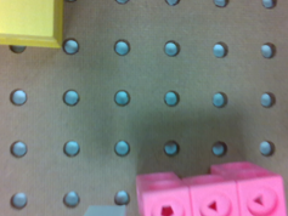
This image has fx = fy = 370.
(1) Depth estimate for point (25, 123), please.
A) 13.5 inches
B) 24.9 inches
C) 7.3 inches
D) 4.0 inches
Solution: C
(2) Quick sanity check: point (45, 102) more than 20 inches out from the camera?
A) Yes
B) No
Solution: B
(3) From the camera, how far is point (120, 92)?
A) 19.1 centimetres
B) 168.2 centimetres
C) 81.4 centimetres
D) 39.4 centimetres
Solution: A
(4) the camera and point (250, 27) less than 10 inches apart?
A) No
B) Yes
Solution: B
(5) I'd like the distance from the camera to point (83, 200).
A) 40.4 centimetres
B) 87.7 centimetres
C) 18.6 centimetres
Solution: C
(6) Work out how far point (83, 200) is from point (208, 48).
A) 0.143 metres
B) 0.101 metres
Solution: B
